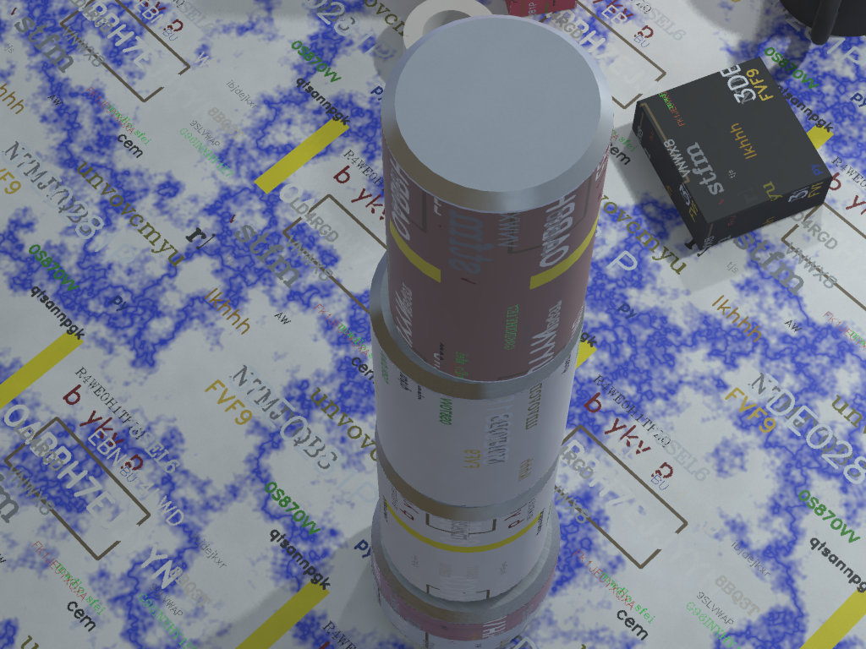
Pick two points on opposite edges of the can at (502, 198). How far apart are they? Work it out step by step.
Physical size ≈ 6.4 cm
Edge pixels: (384, 198), (601, 198)
Size in pixels = 601 − 384 = 217 px
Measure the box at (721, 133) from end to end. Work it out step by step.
Physical size ≈ 8.6 cm
Edge pixels: (692, 81), (771, 222)
Size in pixels = √((771 − 692)² + (222 − 81)²) = 162 px
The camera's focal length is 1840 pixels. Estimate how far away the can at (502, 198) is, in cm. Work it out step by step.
Depth = focal length × physical size / size in pixels = 1840 × 6.4 / 217 = 54.3 cm
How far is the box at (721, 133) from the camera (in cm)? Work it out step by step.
Depth = focal length × physical size / size in pixels = 1840 × 8.6 / 162 = 97.7 cm
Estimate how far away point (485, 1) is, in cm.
103.3
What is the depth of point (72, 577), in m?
0.884
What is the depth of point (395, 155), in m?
0.512
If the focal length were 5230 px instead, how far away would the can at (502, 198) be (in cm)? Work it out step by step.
Depth = focal length × physical size / size in pixels = 5230 × 6.4 / 217 = 154.2 cm
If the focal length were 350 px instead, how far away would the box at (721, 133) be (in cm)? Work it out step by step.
Depth = focal length × physical size / size in pixels = 350 × 8.6 / 162 = 18.6 cm
